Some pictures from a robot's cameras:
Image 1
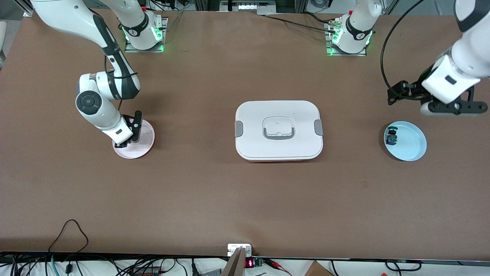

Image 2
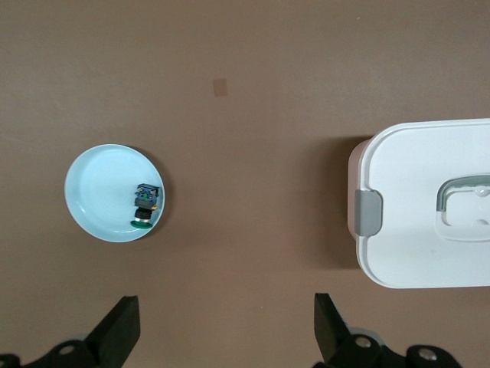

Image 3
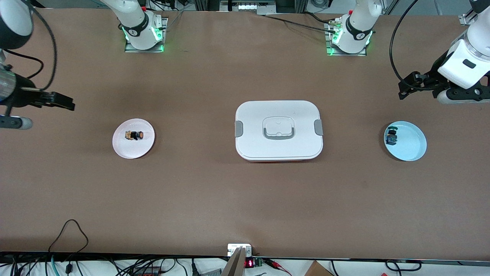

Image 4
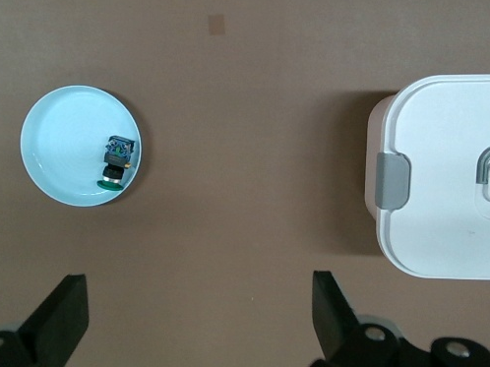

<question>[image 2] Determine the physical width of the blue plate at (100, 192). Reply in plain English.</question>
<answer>My estimate is 185 mm.</answer>
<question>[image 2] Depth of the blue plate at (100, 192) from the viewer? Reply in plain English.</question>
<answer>559 mm from the camera.</answer>
